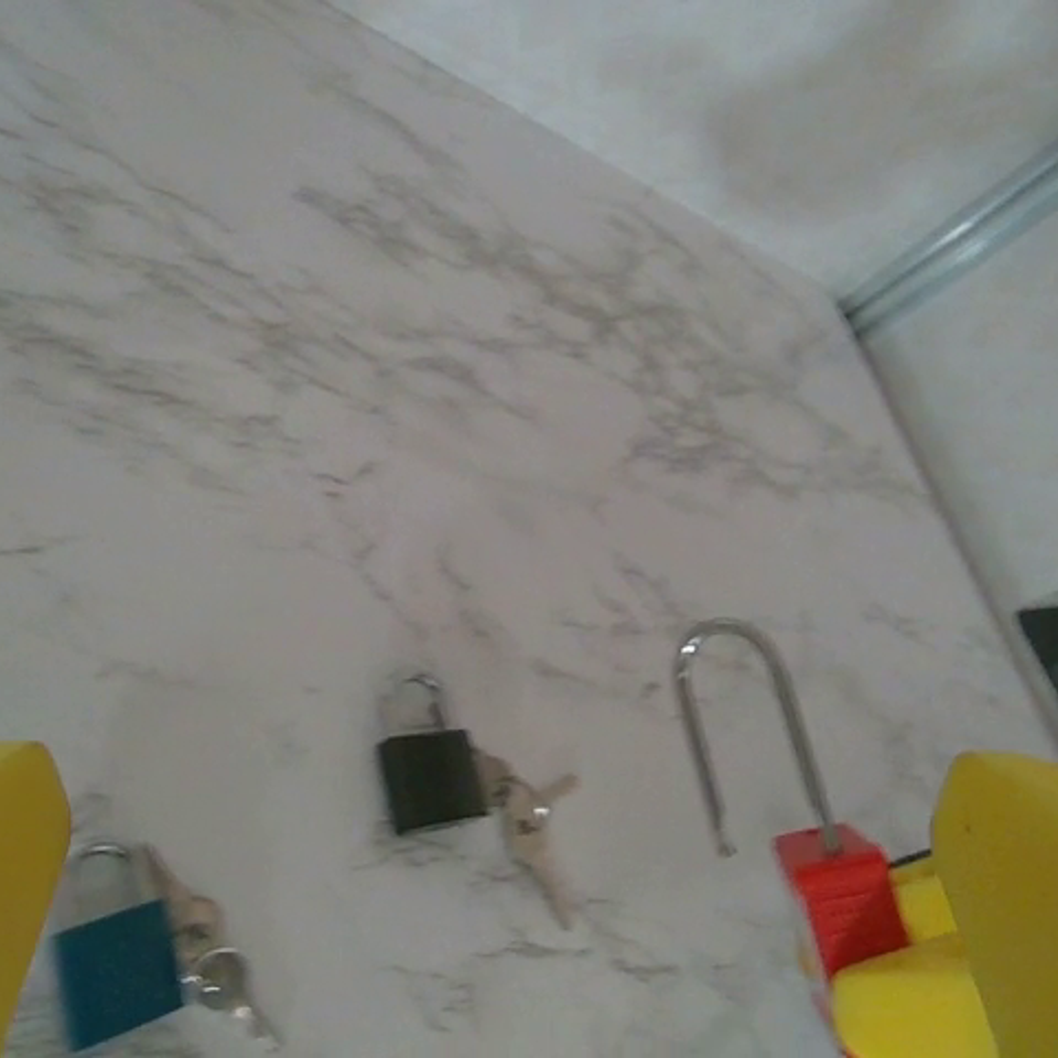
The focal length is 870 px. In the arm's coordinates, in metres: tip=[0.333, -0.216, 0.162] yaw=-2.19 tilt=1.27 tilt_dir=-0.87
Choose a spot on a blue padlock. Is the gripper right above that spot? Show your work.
Blue padlock: pixel (115, 959)
Going straight down, the gripper lands at: (99, 981)
Offset right in the picture ≈ 0.002 m
Offset up in the picture ≈ 0.005 m
Picture right, in the arm's axes = (cos(yaw), sin(yaw)) = (cos(-2.19), sin(-2.19)) = (-0.580, -0.814)
Picture up, in the arm's axes = (-sin(yaw), cos(yaw)) = (0.814, -0.580)
Move = offset right × picture right + offset up × picture up = 0.002 × (-0.580, -0.814) + 0.005 × (0.814, -0.580) = (0.003, -0.005) m
New position = tip + move = (0.333, -0.216) + (0.003, -0.005) = (0.336, -0.221) m
Distance to move = √(0.003² + (-0.005)²) = 0.006 m
Lined up (within 0.02 m)? 0.006 < 0.02, so yes
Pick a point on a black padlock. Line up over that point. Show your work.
Black padlock: pixel (430, 776)
Going straight down, the gripper lands at: (99, 981)
Offset right in the picture ≈ 0.078 m
Offset up in the picture ≈ 0.066 m
Picture right, in the arm's axes = (cos(yaw), sin(yaw)) = (cos(-2.19), sin(-2.19)) = (-0.580, -0.814)
Picture up, in the arm's axes = (-sin(yaw), cos(yaw)) = (0.814, -0.580)
Move = offset right × picture right + offset up × picture up = 0.078 × (-0.580, -0.814) + 0.066 × (0.814, -0.580) = (0.008, -0.102) m
New position = tip + move = (0.333, -0.216) + (0.008, -0.102) = (0.341, -0.318) m
Distance to move = √(0.008² + (-0.102)²) = 0.102 m
Already lined up (within 0.02 m)? 0.102 ≥ 0.02, so no
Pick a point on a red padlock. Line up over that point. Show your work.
Red padlock: pixel (840, 884)
Going straight down, the gripper lands at: (99, 981)
Offset right in the picture ≈ 0.124 m
Offset up in the picture ≈ 0.021 m
Picture right, in the arm's axes = (cos(yaw), sin(yaw)) = (cos(-2.19), sin(-2.19)) = (-0.580, -0.814)
Picture up, in the arm's axes = (-sin(yaw), cos(yaw)) = (0.814, -0.580)
Move = offset right × picture right + offset up × picture up = 0.124 × (-0.580, -0.814) + 0.021 × (0.814, -0.580) = (-0.055, -0.113) m
New position = tip + move = (0.333, -0.216) + (-0.055, -0.113) = (0.278, -0.329) m
Distance to move = √((-0.055)² + (-0.113)²) = 0.126 m
Already lined up (within 0.02 m)? 0.126 ≥ 0.02, so no
